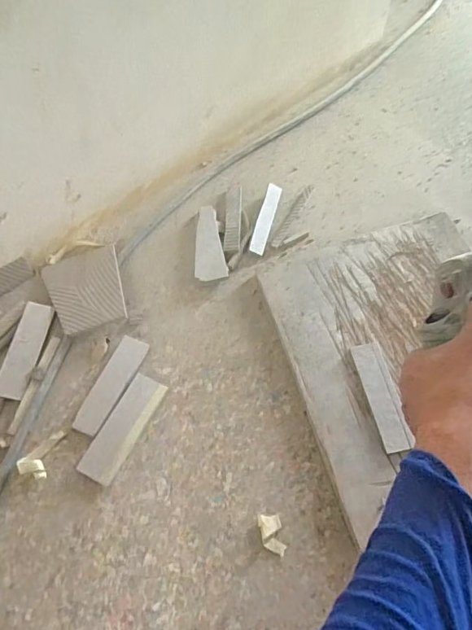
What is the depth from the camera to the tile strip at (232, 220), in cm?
80.9
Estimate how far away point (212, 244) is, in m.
0.78
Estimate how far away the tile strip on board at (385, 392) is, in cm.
63.1
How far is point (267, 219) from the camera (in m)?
0.81
